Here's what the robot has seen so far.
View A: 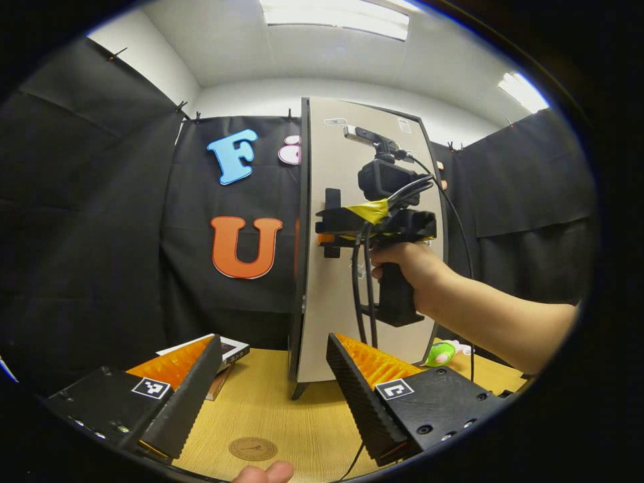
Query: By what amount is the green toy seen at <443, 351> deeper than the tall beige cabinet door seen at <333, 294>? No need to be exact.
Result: 10 centimeters
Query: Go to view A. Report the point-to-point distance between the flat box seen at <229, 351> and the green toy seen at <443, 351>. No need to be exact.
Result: 67 centimeters
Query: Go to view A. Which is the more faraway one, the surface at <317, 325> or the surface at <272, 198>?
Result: the surface at <272, 198>
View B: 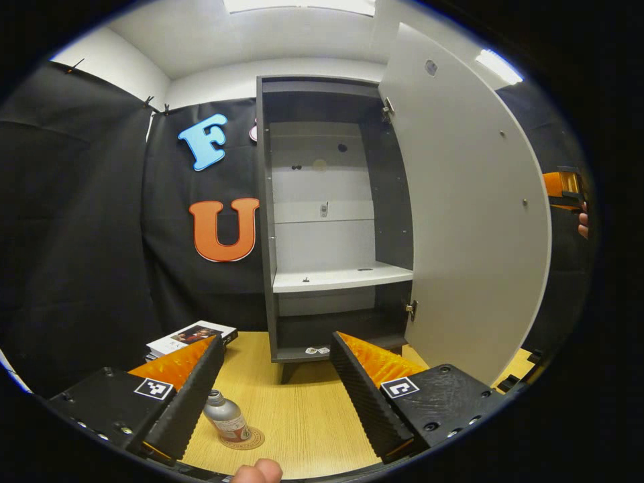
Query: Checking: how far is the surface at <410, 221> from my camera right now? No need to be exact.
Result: 51 centimeters
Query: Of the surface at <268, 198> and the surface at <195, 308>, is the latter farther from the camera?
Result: yes
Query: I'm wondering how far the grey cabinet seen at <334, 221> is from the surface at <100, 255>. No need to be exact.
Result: 91 centimeters
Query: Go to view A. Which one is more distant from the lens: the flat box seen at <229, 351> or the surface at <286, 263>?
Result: the surface at <286, 263>
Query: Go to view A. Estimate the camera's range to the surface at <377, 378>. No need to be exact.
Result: 9 centimeters
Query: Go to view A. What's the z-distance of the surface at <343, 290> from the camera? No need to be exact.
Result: 44 centimeters
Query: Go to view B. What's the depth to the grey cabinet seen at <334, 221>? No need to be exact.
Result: 70 centimeters
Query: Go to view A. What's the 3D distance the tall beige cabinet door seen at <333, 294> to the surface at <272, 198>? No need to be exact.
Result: 65 centimeters
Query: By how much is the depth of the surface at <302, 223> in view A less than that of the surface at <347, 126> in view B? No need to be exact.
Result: 27 centimeters
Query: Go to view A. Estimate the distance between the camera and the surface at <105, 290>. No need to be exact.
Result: 46 centimeters
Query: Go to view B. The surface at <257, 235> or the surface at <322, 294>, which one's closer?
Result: the surface at <322, 294>
